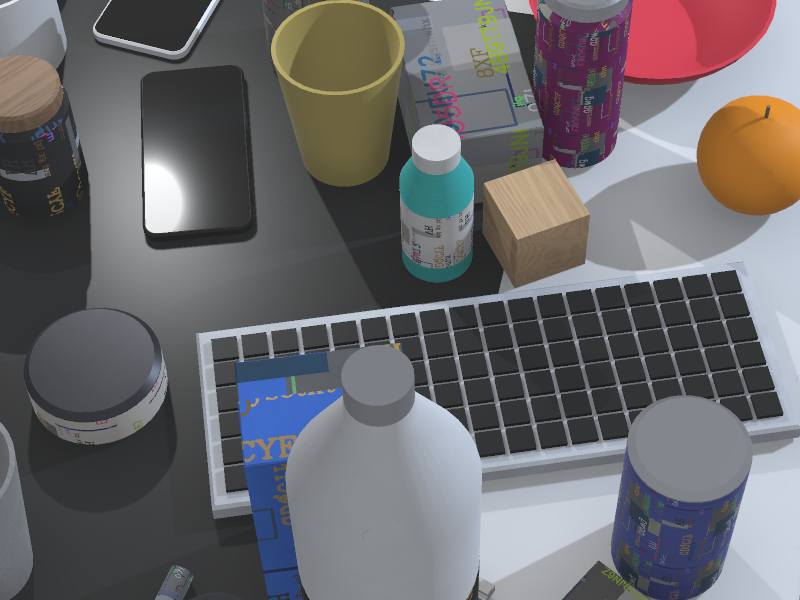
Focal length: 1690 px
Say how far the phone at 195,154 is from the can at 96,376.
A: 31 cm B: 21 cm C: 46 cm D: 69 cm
B
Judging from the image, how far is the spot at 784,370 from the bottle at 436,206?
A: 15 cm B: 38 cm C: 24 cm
C
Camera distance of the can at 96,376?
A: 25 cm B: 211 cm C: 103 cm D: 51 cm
C
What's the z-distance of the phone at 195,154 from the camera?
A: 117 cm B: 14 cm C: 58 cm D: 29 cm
A
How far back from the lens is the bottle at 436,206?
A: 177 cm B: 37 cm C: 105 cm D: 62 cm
C
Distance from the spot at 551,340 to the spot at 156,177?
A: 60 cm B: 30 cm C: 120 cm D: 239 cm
B
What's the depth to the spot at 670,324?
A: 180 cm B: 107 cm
B
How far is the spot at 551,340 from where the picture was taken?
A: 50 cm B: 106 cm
B
